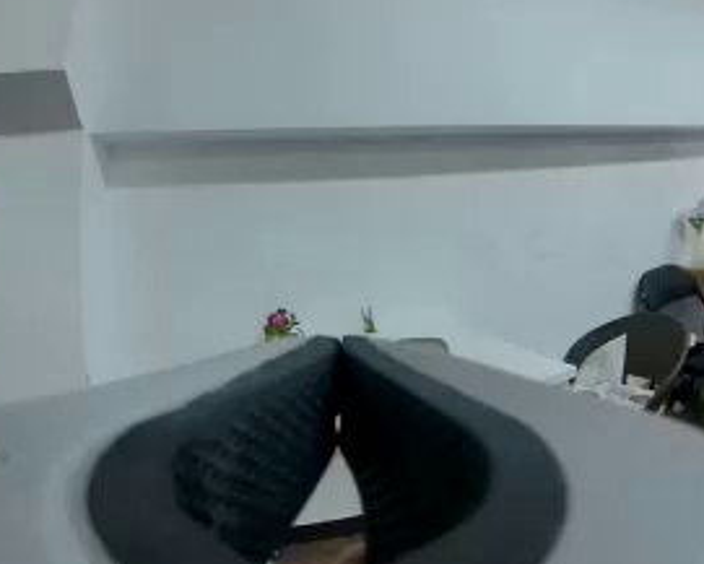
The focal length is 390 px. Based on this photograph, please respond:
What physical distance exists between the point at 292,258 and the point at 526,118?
104.0cm

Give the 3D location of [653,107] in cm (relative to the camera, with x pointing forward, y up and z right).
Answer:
(156.4, 75.2, 154.1)

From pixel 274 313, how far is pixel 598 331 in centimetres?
140.2

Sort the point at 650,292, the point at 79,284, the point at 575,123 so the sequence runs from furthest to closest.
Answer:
the point at 650,292, the point at 575,123, the point at 79,284

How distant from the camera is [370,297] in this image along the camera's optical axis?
1.456 m

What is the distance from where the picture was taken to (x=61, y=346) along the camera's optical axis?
1.050 m

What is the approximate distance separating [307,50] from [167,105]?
505mm

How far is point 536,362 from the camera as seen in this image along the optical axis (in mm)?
1043

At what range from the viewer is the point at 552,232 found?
163.4 centimetres

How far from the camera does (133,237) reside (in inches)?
48.81

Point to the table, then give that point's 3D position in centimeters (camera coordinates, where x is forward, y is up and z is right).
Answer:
[507, 357], at (111.9, -22.6, 43.2)

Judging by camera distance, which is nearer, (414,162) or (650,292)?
(414,162)

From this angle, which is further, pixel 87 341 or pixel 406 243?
pixel 406 243

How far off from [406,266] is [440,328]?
27.8 centimetres

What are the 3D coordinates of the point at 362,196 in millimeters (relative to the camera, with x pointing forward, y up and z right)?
(1405, 305, 39)

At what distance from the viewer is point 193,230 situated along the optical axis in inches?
50.46

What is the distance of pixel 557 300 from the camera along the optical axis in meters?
1.672

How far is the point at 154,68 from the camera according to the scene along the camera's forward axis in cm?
103.4
